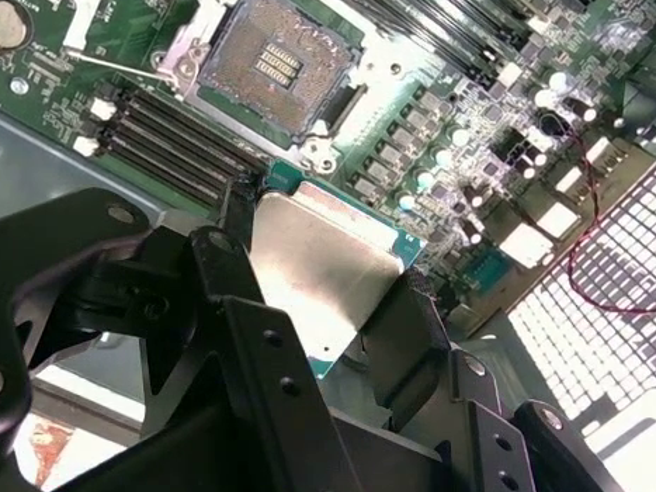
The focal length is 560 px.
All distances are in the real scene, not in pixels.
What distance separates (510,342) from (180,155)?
191 millimetres

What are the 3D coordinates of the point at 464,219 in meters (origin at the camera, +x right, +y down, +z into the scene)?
(0.073, -0.014, 0.312)

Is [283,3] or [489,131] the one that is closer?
[283,3]

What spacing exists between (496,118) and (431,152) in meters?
0.03

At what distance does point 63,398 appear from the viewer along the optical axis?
158mm

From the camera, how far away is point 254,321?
9.0 cm

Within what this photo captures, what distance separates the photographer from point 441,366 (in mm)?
127

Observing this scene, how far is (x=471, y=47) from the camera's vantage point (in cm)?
26.6

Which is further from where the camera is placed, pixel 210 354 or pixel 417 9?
pixel 417 9

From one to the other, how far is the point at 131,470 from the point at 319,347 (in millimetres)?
98

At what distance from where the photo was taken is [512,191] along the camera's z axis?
305 mm

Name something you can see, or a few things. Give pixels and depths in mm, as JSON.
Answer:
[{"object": "cpu", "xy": [325, 260], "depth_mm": 150}]

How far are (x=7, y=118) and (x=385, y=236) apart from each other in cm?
21.1

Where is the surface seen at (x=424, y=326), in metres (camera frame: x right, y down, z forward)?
(0.023, 0.020, 0.137)

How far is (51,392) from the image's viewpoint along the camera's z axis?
0.16 meters

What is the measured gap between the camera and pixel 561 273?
0.923ft

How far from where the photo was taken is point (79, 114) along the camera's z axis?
0.27 metres

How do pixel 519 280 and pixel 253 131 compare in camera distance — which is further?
pixel 519 280
